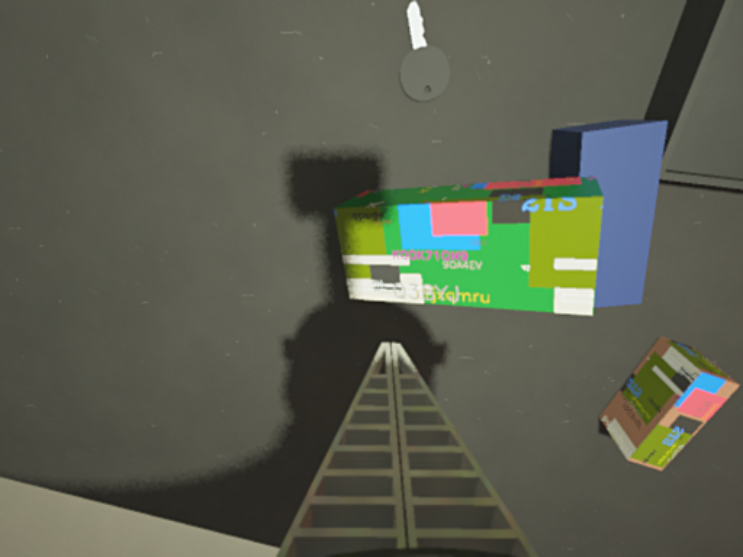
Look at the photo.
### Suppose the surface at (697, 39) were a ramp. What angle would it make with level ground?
Around 90 deg.

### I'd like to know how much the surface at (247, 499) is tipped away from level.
Around 0 deg.

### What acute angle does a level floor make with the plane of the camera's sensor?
Around 24 deg.

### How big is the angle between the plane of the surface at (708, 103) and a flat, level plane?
Around 0 deg.

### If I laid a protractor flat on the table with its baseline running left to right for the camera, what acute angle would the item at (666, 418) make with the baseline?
Around 72 deg.

